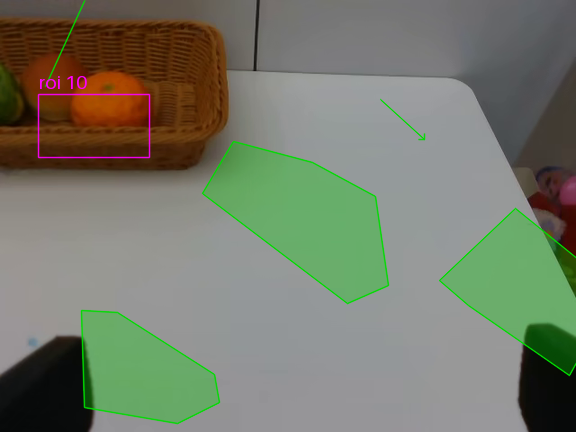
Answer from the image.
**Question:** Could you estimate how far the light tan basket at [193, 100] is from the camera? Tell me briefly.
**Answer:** The light tan basket at [193, 100] sits about 23.6 inches away.

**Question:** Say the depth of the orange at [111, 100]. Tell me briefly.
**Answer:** It's about 19.7 inches away.

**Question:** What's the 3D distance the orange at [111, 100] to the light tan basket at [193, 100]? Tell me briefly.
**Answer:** It's about 4.6 inches.

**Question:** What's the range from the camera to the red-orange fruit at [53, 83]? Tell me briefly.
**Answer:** 20.5 inches.

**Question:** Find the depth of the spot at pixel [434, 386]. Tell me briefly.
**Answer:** The camera is 16.0 inches from the spot at pixel [434, 386].

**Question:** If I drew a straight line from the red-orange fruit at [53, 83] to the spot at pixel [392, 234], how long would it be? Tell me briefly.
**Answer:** Around 13.9 inches.

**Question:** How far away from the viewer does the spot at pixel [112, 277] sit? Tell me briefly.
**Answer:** 17.7 inches, roughly.

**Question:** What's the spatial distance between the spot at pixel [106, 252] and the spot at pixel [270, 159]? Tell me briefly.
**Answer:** Roughly 7.5 inches.

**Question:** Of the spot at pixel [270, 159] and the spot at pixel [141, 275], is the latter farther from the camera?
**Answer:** No.

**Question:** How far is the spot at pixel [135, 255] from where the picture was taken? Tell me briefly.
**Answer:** The camera is 18.4 inches from the spot at pixel [135, 255].

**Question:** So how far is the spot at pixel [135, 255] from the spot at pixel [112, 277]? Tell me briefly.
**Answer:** About 1.1 inches, straight-line.

